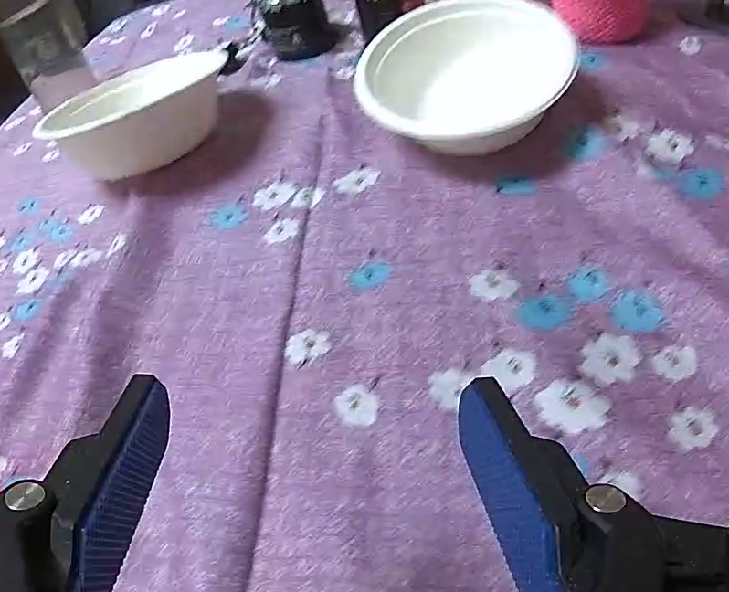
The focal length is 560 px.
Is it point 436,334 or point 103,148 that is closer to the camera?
point 436,334

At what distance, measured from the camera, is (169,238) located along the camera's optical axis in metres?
0.320

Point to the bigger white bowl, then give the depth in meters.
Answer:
(133, 121), 0.306 meters

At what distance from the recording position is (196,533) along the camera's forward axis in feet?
0.643

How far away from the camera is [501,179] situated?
294mm

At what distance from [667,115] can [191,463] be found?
1.050ft

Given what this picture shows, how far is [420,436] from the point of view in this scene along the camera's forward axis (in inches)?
8.23

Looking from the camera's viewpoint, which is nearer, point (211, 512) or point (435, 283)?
point (211, 512)

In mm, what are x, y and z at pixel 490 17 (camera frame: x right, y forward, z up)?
(84, 322, 175)

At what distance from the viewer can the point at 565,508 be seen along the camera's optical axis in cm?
8.0

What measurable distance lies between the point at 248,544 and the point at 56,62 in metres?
0.459

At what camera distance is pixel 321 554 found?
184mm

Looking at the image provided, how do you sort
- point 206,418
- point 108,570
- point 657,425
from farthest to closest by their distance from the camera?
1. point 206,418
2. point 657,425
3. point 108,570

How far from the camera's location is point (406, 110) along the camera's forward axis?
0.330m

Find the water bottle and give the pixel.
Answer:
[33,18]

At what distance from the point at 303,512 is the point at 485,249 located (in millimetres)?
145

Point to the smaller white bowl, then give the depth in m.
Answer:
(465, 73), 0.341 m

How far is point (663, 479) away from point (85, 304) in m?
0.300

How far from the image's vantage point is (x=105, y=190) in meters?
0.377

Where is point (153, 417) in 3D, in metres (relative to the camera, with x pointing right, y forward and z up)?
(-0.041, 0.104, -0.025)
